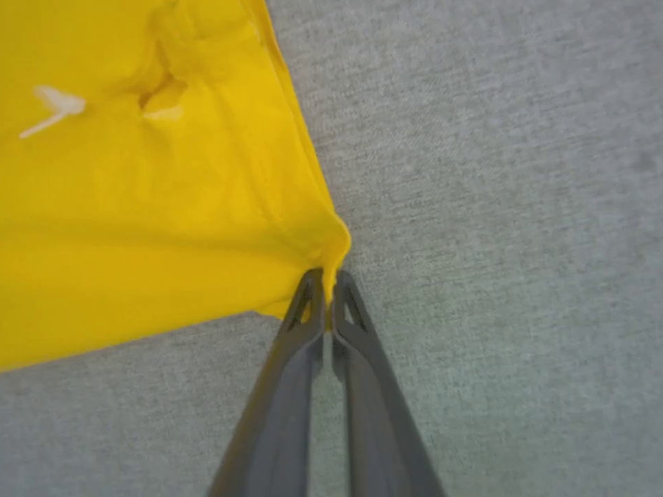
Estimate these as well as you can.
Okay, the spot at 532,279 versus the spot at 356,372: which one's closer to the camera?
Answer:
That's the spot at 356,372.
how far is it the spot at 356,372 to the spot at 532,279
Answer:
The distance is about 5.8 cm.
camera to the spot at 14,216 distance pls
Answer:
Depth: 9.6 cm.
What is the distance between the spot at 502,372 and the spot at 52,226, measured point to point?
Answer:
Around 14.0 cm, point to point.
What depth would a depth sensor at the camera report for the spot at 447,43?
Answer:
Its depth is about 9.3 cm.
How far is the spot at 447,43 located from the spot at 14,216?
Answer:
Estimated: 13.5 cm.
